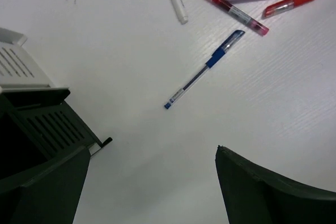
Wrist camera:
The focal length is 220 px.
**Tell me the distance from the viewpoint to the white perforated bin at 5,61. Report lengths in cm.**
About 27.5 cm

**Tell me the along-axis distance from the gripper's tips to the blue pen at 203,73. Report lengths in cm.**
About 17.9 cm

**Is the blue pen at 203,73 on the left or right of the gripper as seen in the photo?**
Right

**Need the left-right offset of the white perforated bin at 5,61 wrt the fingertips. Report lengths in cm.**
18.6 cm left

